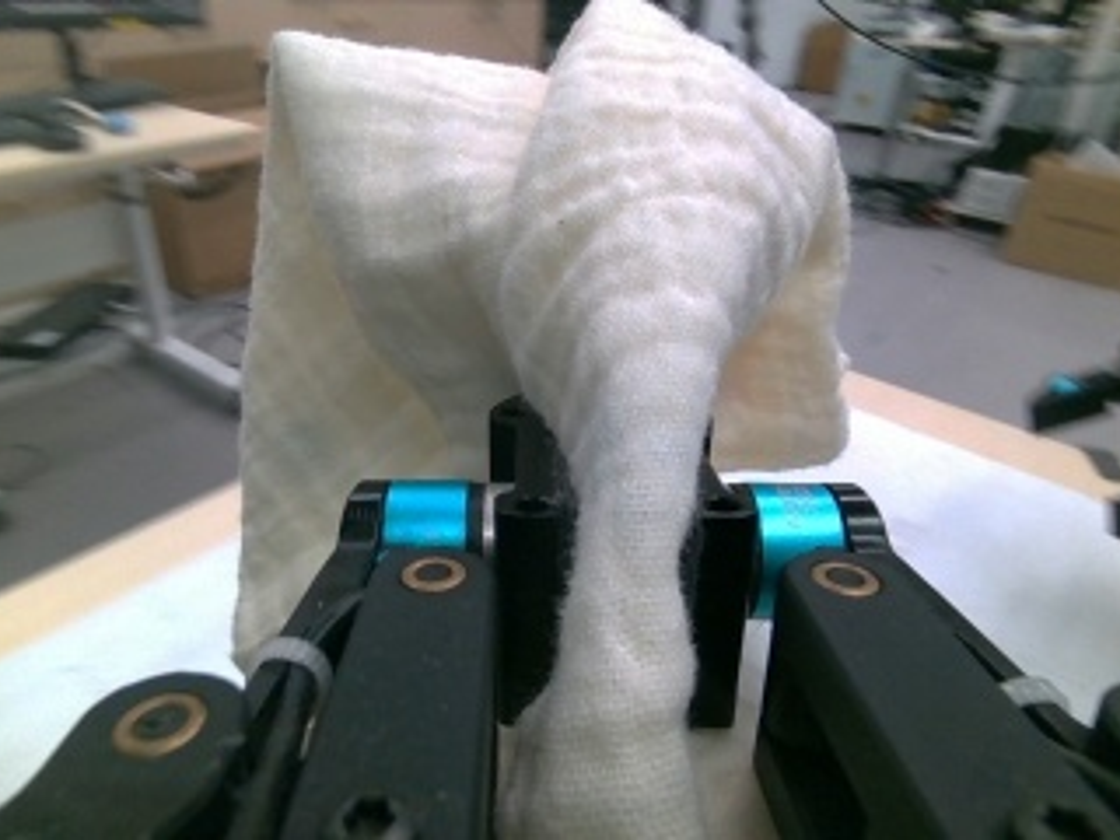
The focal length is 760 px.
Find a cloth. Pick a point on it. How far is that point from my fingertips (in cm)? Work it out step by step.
Where the fingertips would meet: pixel (582, 470), depth ~ 11.4 cm
Cloth: pixel (600, 316), depth ~ 8.1 cm
Ahead = object depth - fingertip depth = 8.1 - 11.4 = -3.3 cm
Right of the fingertips ~ -0.1 cm
Down from the fingertips ~ -1.9 cm
Total distance = sqrt(ahead**2 + right**2 + down**2) = sqrt((-3.3)**2 + (-0.1)**2 + (-1.9)**2) = 3.8 cm
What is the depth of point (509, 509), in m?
0.09
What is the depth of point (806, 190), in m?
0.10
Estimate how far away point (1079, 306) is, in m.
2.48
